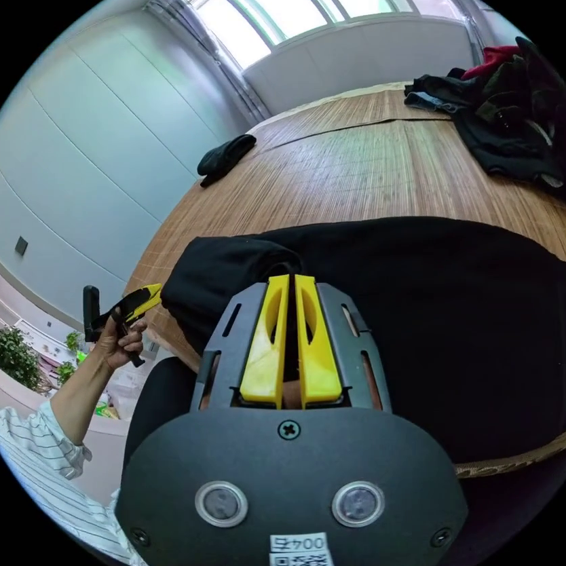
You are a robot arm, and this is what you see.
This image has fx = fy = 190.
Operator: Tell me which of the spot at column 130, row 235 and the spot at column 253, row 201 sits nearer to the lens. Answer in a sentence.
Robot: Looking at the spot at column 130, row 235 and the spot at column 253, row 201, what sits nearer the lens is the spot at column 253, row 201.
